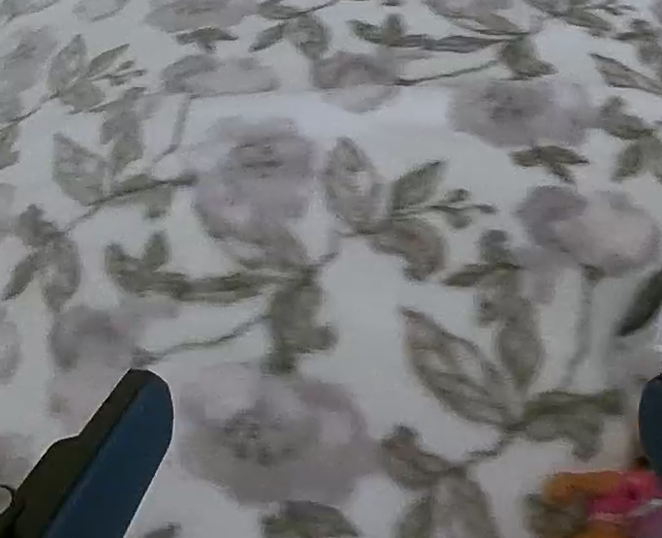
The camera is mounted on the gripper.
**How far do you reckon the surface at [103, 21] is from the surface at [282, 462] (mm)? A rough figure will do. Use a full sentence.**
The Euclidean distance from the surface at [103, 21] to the surface at [282, 462] measures 308 mm.

**How far do you reckon the surface at [532, 86] is from the surface at [606, 496] (mm)? A rough figure will do. Use a full sentence.**
The Euclidean distance from the surface at [532, 86] to the surface at [606, 496] measures 201 mm.

**How far do you reckon the surface at [555, 372] is from the surface at [503, 311] (mm)? A rough figure will do. Use a full sentence.**
The Euclidean distance from the surface at [555, 372] to the surface at [503, 311] measures 34 mm.

